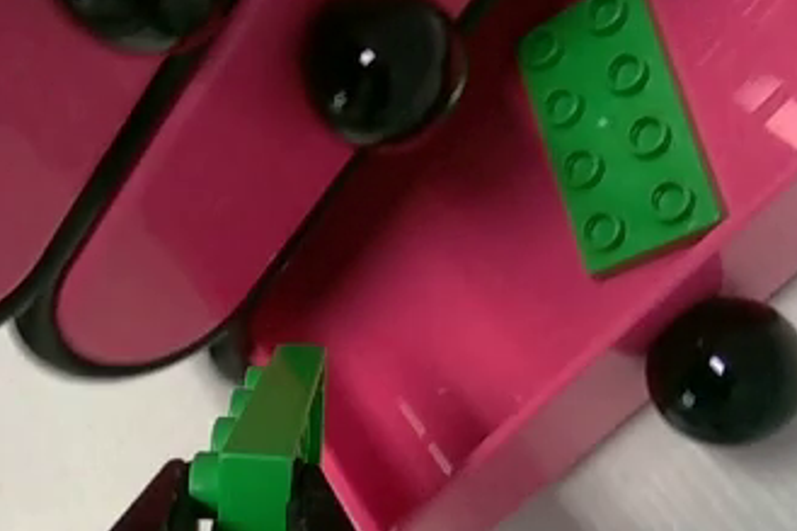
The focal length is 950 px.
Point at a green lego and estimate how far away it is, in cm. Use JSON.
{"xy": [633, 178], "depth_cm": 21.3}
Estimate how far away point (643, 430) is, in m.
0.23
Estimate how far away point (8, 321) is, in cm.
19.2
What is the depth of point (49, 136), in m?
0.16
